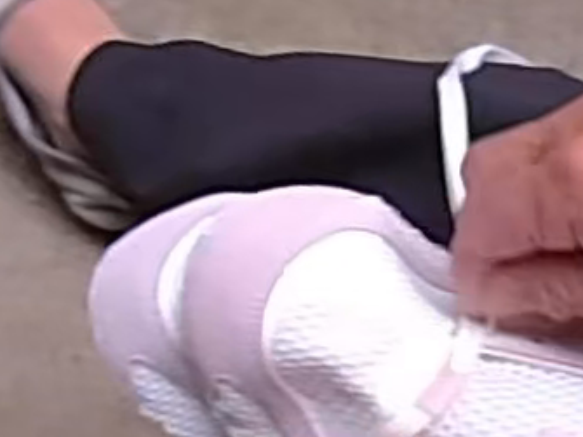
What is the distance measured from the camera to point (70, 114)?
0.690 metres

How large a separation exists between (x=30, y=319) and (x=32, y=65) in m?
0.165

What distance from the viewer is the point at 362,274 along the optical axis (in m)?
0.372

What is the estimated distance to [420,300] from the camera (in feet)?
1.232

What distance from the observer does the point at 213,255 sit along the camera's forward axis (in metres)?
0.377

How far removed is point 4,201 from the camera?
0.798 meters

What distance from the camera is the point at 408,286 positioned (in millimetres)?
375

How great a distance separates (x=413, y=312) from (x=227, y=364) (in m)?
0.059

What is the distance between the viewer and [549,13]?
0.811 m

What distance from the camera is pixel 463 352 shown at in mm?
368

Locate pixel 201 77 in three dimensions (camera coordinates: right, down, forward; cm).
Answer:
(-4.7, -7.4, 65.8)

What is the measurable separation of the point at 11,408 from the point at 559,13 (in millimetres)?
429

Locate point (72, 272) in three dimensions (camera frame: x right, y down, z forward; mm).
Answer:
(-134, 34, 775)

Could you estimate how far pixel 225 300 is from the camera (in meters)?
0.372

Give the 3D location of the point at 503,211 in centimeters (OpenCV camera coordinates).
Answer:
(5.9, -0.2, 33.7)
